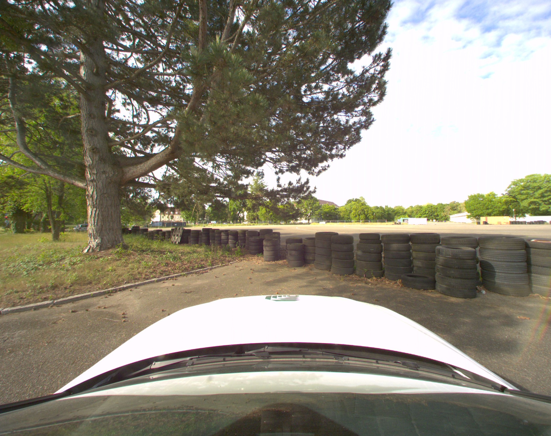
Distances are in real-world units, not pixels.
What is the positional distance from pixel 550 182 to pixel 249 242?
11208 cm

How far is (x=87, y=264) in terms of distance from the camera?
578 cm

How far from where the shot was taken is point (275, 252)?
803 cm

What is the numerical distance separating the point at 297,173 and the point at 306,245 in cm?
347

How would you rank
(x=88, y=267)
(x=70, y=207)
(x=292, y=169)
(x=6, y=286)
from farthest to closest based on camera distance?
1. (x=70, y=207)
2. (x=292, y=169)
3. (x=88, y=267)
4. (x=6, y=286)

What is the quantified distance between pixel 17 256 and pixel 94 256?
530 centimetres

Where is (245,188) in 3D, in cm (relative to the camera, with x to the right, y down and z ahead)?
(-211, -174, 1270)

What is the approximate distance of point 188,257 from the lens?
7357 millimetres

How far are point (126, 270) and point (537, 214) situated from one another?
388 feet

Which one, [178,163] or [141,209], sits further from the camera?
[141,209]

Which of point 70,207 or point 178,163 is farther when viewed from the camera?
point 70,207

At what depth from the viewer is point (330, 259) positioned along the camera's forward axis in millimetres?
6356

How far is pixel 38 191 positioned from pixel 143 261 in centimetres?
1690

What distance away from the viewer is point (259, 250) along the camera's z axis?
31.2 feet

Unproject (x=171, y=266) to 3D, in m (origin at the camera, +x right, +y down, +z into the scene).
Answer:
(-3.26, 1.48, 6.24)

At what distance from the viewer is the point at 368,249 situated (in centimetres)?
556

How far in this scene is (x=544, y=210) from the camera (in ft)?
231

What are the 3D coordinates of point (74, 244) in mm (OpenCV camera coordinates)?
(-12590, 1658, 12669)

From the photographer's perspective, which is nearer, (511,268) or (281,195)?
(511,268)

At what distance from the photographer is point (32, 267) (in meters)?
5.88

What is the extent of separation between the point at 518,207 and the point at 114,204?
394 feet

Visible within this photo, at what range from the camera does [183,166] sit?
488 centimetres

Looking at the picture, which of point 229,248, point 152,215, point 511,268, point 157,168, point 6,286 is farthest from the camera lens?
point 152,215
